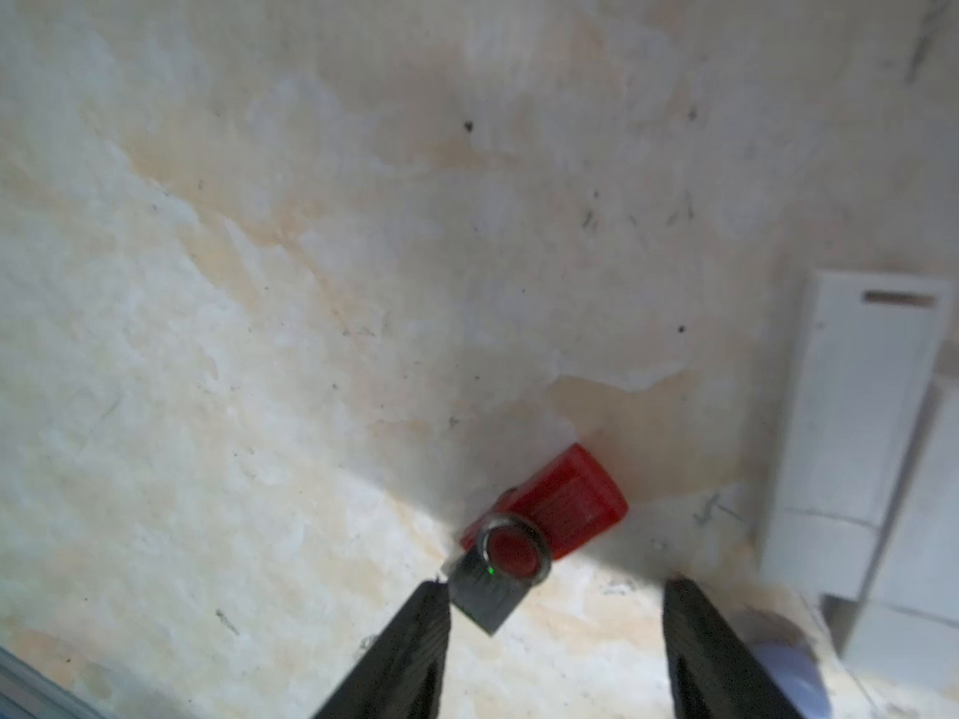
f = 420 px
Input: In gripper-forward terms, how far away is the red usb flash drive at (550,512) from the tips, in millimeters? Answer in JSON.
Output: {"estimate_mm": 8}
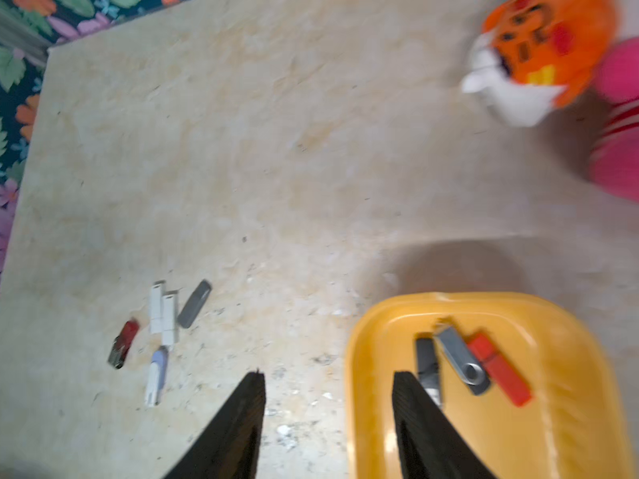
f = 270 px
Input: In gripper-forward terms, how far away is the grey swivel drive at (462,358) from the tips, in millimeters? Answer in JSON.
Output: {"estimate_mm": 97}
